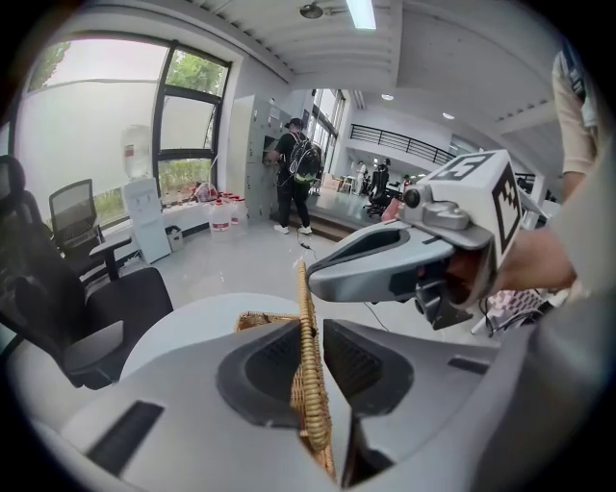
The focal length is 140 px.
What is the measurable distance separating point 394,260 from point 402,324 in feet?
4.837

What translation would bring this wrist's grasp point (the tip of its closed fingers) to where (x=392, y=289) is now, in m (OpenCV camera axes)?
(0.047, -0.025, -0.022)

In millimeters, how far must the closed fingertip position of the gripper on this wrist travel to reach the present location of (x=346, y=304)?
1287

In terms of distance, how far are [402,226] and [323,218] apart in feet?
8.336

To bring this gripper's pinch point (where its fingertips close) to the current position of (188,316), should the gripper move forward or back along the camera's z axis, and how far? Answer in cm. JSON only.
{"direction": "forward", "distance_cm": 14.9}

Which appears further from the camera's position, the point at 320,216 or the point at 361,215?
the point at 361,215

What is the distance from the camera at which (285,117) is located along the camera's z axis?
1.865 m

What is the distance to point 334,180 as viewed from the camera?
5622 millimetres

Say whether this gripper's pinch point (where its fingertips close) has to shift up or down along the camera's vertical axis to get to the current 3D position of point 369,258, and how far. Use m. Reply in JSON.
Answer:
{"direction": "up", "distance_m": 0.046}

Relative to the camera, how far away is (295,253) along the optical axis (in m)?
1.855

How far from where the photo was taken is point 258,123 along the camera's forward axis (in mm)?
1522

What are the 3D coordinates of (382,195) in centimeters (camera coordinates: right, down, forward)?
(161.7, -117.4, 294.0)

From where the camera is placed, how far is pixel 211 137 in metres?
1.638

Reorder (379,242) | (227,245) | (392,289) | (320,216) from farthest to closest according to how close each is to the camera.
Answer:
1. (320,216)
2. (227,245)
3. (379,242)
4. (392,289)

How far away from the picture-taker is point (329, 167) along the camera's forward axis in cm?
548.1

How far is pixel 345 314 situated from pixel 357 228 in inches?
67.24

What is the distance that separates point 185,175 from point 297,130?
173.1cm

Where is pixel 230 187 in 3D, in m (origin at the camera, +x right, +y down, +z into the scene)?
(-1.199, -0.903, 1.918)

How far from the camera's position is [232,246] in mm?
1716

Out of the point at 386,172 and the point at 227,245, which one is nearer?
the point at 227,245

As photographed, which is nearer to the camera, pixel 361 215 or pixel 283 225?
pixel 283 225

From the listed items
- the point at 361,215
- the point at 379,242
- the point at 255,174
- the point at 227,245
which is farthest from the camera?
the point at 361,215

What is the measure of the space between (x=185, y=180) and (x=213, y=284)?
1.681 meters

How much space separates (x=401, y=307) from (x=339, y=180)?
18.144 ft

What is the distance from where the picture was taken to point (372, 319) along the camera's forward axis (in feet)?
3.754

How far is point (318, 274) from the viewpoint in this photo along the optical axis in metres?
0.105

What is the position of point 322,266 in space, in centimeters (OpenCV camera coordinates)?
(1.0, 1.5, 11.1)
